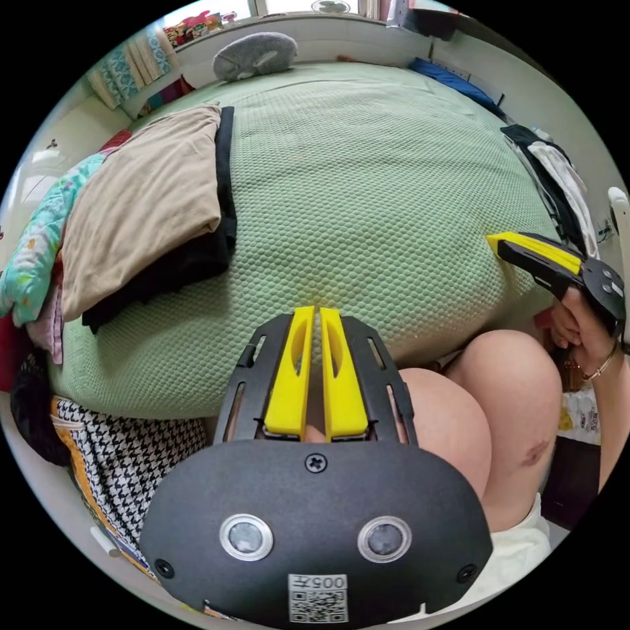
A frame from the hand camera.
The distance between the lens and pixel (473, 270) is 17.6cm.
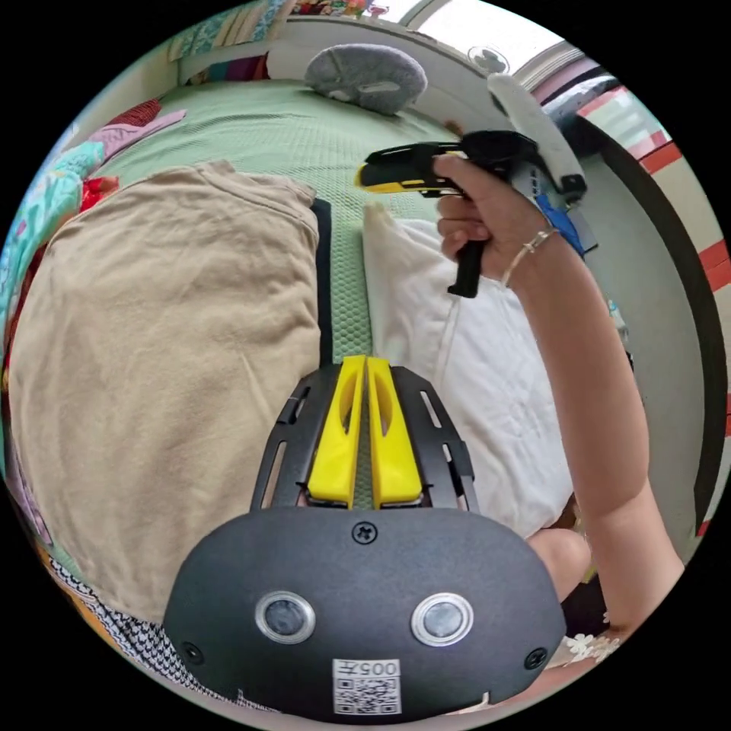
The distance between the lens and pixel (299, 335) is 14.6cm.
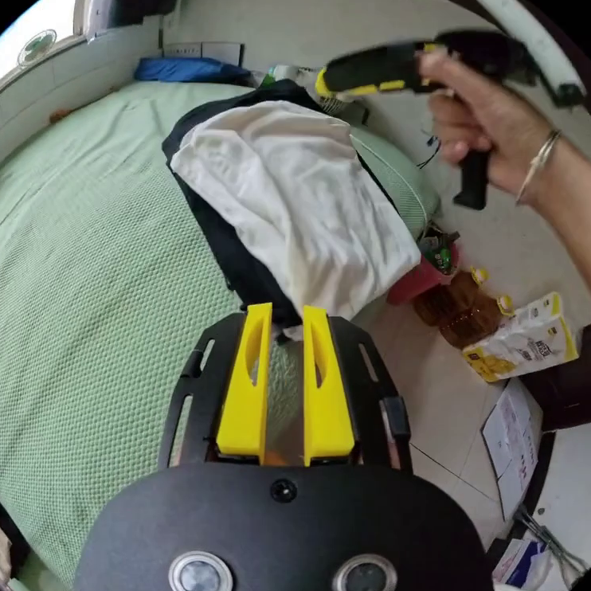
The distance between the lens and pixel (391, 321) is 100.5cm.
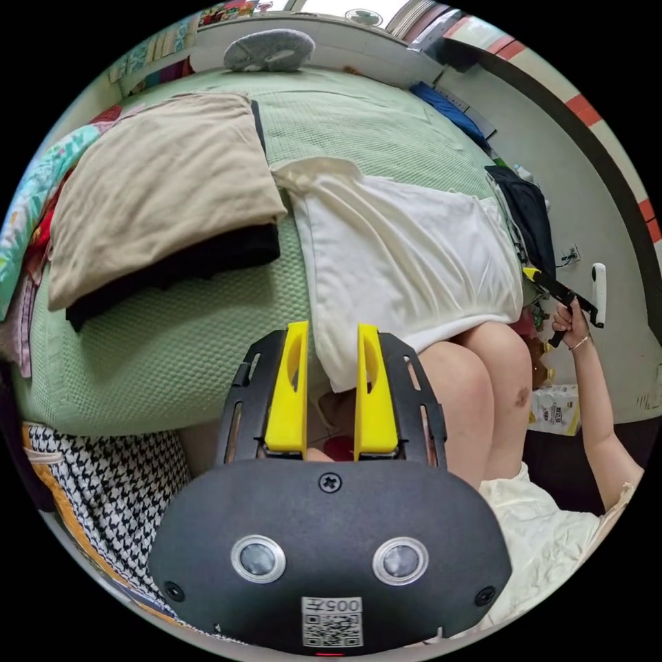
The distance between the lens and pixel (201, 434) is 55.2cm.
